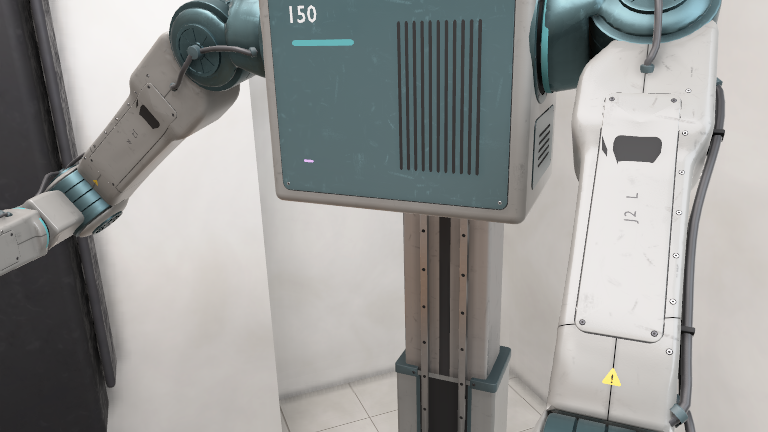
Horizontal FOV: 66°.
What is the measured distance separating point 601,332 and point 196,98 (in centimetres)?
55.8

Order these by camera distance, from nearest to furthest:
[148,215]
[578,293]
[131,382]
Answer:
[578,293] < [148,215] < [131,382]

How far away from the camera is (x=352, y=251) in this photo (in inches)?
91.66

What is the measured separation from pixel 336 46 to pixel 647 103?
0.301 metres

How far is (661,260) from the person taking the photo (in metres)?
0.416

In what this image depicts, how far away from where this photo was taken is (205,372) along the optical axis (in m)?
1.861

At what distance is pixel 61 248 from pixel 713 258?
5.312 feet

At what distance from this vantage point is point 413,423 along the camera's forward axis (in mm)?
968

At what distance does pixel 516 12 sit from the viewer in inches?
20.81

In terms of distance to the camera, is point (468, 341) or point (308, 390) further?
point (308, 390)

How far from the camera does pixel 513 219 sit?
1.928 feet

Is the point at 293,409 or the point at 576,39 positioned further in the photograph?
the point at 293,409

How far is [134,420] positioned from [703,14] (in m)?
1.852

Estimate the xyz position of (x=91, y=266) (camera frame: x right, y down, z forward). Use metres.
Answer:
(-0.745, 0.129, 1.520)

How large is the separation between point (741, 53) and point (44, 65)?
1594mm

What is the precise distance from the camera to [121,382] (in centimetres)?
177.0

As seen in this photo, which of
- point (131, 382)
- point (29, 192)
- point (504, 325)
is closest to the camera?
point (29, 192)

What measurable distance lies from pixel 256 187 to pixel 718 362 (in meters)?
1.343

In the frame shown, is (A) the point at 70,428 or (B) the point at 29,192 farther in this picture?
(A) the point at 70,428

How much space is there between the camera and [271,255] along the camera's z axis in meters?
2.207

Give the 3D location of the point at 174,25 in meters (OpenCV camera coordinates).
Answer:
(-0.244, -0.222, 0.695)

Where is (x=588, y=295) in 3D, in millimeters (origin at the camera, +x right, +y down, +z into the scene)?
(143, 56, 418)

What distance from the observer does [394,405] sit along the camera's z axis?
7.675 feet
